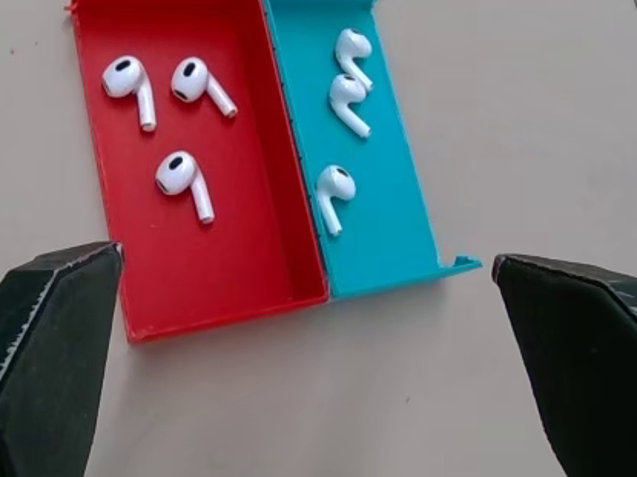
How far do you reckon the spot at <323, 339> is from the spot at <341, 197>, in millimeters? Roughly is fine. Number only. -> 63
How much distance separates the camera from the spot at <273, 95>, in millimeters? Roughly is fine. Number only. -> 253
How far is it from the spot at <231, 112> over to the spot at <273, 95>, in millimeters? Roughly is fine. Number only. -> 21
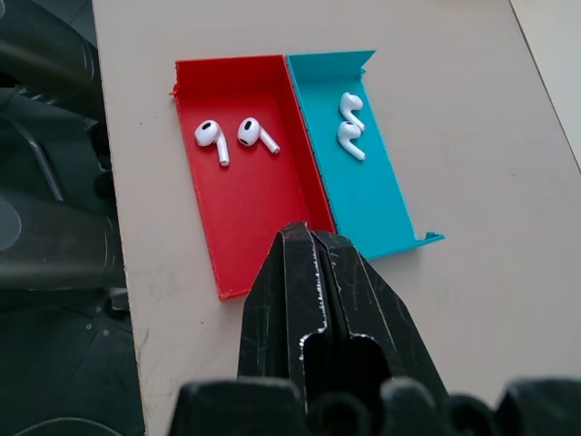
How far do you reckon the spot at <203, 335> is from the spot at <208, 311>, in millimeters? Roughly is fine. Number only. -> 14
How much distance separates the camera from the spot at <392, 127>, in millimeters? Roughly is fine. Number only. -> 287
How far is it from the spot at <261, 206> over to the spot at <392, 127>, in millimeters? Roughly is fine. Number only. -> 129
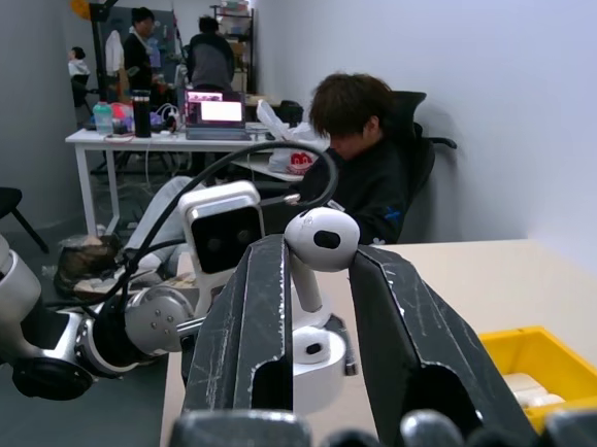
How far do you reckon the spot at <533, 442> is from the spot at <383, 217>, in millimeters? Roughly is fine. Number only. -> 998
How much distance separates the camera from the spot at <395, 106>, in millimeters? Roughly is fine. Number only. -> 1153
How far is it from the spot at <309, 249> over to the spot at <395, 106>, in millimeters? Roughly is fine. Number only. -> 1139
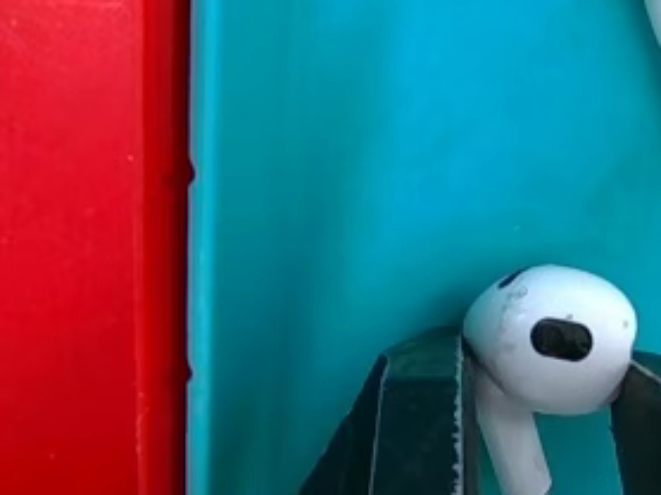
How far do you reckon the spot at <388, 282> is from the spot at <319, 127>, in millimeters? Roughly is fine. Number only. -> 18
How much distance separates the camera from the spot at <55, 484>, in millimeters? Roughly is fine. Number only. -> 116
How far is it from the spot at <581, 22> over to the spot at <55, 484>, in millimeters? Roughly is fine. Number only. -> 80
